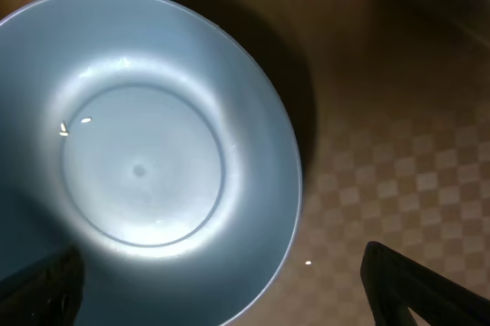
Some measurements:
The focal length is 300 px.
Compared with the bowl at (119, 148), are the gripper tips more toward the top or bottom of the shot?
The gripper tips are nearer the bottom of the shot than the bowl at (119, 148).
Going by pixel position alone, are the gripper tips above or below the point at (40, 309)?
In the image, the gripper tips are above the point at (40, 309).
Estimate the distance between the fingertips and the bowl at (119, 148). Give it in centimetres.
It's 13.3cm.
